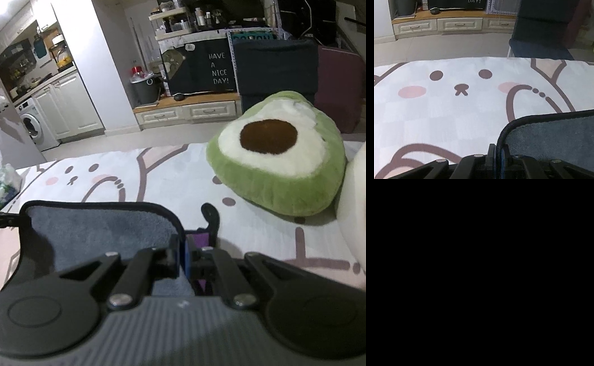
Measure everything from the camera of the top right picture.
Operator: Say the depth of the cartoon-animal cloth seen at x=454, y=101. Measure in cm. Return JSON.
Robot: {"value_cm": 26.5}
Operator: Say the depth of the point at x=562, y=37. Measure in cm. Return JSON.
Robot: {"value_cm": 105.2}
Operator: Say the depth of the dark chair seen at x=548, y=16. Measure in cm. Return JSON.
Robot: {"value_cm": 91.0}
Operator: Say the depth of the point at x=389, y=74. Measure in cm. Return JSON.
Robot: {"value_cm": 29.6}
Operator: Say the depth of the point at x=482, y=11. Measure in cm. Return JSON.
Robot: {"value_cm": 175.5}
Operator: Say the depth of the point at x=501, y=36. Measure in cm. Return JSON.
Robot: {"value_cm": 187.9}
